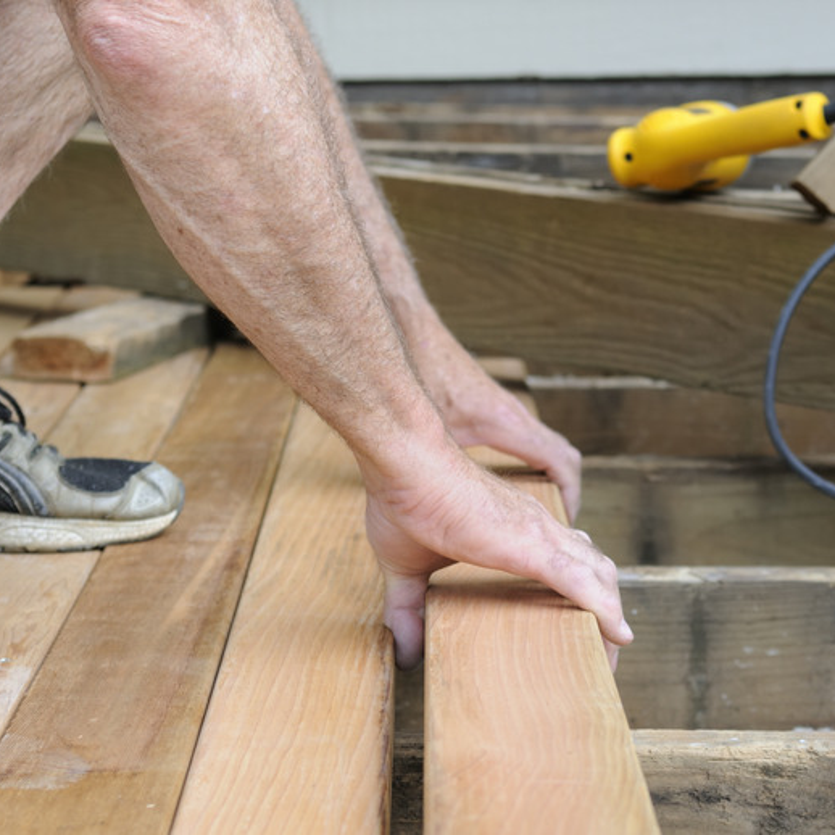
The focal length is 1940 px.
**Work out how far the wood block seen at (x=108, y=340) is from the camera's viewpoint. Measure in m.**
about 1.84 m

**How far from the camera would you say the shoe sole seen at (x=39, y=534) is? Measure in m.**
about 1.43 m

